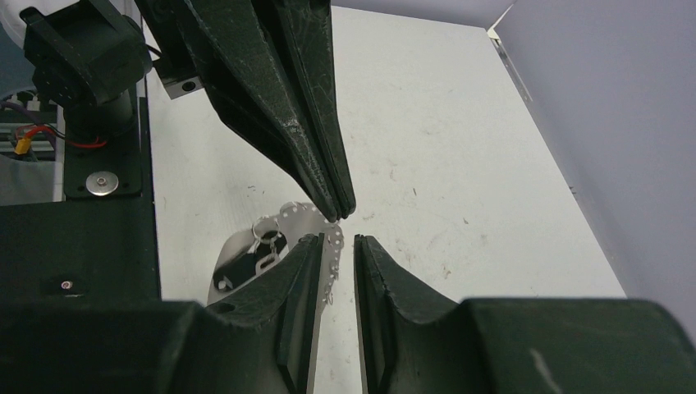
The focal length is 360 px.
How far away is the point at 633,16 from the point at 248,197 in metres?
0.70

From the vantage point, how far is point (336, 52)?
61.0 cm

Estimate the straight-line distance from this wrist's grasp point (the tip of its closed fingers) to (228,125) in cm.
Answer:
7.4

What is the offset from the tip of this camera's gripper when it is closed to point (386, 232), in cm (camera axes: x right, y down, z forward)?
(5.9, 3.1, 33.5)

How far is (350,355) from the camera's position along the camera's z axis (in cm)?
39.6

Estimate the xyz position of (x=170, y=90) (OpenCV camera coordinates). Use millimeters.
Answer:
(-79, -48, 160)

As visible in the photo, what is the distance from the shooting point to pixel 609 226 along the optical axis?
0.66 m

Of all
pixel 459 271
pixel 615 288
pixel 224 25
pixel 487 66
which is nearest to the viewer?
pixel 224 25

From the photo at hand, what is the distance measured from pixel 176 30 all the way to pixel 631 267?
0.79 metres

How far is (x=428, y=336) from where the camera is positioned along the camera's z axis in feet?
0.15

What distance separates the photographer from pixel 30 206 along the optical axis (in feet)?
1.13

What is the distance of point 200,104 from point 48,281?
0.26 m

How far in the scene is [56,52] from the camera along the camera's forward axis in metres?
0.28

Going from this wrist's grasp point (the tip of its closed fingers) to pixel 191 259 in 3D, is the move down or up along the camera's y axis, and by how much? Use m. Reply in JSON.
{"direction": "down", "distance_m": 0.049}

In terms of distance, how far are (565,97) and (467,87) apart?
0.21m

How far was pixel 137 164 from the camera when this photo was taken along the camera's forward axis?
0.40m

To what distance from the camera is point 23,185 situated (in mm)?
353

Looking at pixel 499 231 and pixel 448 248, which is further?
pixel 499 231

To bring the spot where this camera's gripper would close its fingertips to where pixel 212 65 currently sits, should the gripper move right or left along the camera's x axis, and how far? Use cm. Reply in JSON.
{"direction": "left", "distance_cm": 5.0}

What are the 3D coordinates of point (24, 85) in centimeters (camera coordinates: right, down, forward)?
(-36.1, -12.4, 39.6)

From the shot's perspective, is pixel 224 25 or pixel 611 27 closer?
pixel 224 25

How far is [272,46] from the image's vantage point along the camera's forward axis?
12.0 centimetres

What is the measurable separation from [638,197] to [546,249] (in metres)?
0.20

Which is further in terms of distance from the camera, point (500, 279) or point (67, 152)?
point (500, 279)

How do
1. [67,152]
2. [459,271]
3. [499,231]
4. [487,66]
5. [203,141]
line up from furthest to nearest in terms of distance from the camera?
1. [487,66]
2. [499,231]
3. [459,271]
4. [203,141]
5. [67,152]

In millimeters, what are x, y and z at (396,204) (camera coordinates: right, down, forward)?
(74, 12, 512)

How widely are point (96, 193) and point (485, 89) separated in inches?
27.01
